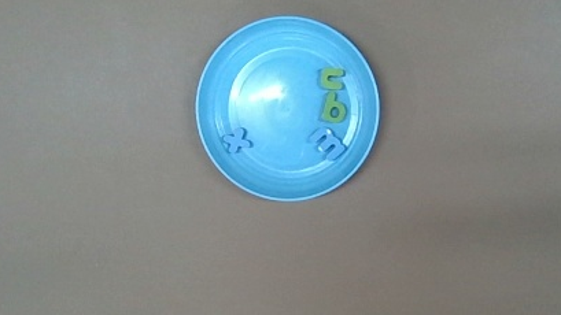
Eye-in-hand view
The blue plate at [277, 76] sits 58.9 cm from the camera.
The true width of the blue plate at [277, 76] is 20.0 cm.
